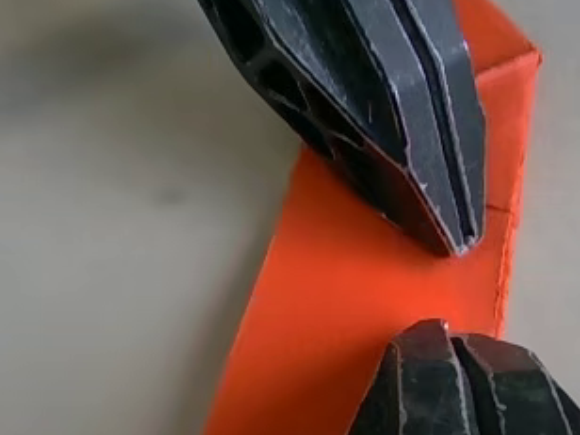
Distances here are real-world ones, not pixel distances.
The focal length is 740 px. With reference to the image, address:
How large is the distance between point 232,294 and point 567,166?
0.063m

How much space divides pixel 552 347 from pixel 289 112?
5.4 centimetres

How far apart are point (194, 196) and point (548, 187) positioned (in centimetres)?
6.0

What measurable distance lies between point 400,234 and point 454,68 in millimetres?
27

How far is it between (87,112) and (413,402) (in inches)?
3.26

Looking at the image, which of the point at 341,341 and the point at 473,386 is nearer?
the point at 473,386

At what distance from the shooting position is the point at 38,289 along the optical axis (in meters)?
0.116

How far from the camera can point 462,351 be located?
0.307 feet

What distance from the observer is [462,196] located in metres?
0.106

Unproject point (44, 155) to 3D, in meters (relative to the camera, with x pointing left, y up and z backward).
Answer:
(0.039, 0.010, -0.128)

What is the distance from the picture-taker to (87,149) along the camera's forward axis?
12.8 cm

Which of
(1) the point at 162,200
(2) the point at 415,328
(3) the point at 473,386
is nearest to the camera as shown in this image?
(3) the point at 473,386

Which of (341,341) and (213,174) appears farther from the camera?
(213,174)

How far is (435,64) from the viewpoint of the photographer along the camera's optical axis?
0.100m

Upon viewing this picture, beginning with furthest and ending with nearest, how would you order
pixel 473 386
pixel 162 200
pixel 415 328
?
pixel 162 200
pixel 415 328
pixel 473 386

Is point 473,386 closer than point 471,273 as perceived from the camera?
Yes

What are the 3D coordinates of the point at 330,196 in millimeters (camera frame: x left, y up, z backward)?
(-7, 3, -119)

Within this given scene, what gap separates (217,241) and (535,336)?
5.2 cm

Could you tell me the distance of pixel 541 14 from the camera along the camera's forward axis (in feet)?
0.470

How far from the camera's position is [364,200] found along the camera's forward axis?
11.6cm

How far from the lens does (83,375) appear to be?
109mm

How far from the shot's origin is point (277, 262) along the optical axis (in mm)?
113

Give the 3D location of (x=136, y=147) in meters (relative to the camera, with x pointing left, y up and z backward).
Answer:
(0.025, 0.011, -0.129)
